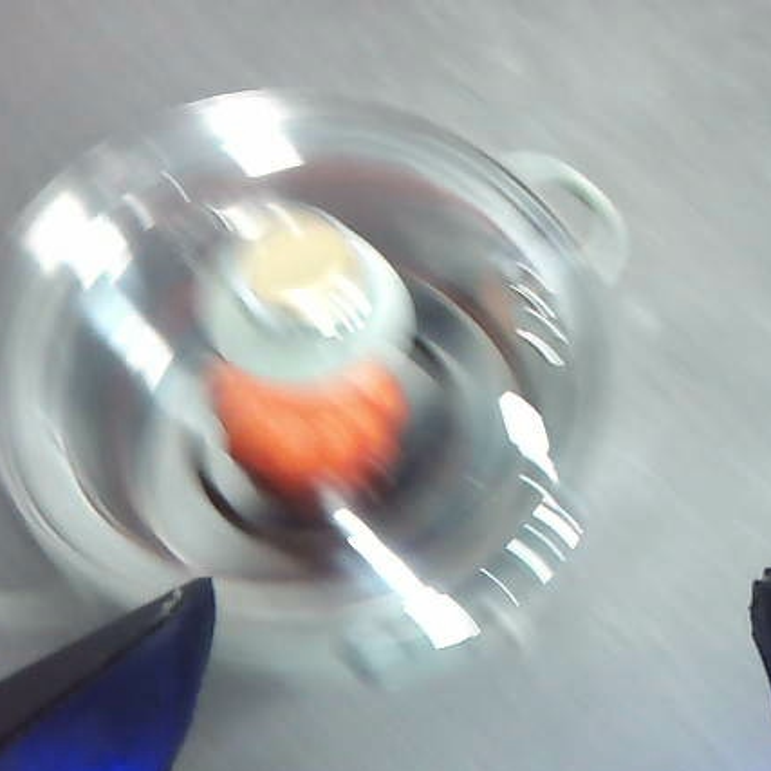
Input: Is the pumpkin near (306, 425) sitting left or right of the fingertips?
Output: left
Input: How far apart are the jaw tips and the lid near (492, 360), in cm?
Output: 30.2
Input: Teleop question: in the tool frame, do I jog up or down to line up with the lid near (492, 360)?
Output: down
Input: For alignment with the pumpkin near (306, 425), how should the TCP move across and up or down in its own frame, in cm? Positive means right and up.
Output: (-7.3, -4.1)
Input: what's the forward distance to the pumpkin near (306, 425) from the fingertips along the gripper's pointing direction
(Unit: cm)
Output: 19.8
